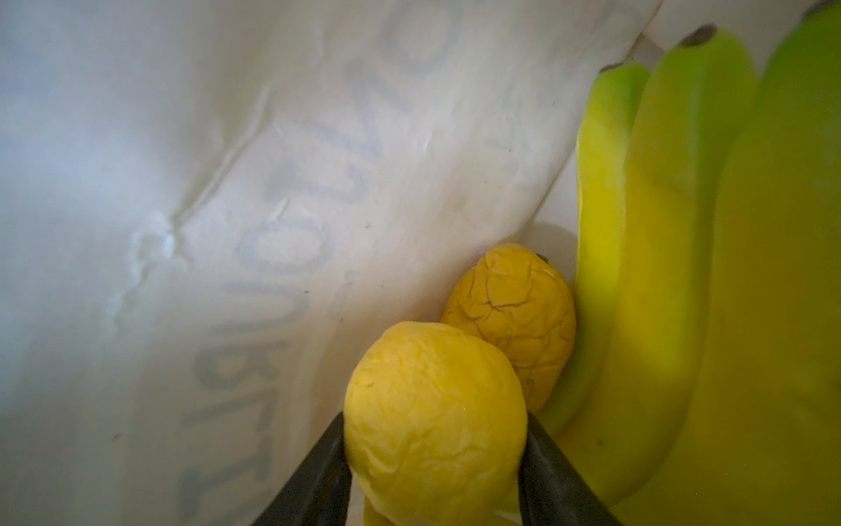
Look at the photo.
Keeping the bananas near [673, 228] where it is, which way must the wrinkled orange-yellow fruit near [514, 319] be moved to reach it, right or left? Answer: Right.
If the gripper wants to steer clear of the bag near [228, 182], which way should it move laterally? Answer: Right.
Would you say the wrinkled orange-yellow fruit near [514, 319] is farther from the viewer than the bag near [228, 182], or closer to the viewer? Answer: Farther.
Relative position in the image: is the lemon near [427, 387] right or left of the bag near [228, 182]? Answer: Right.
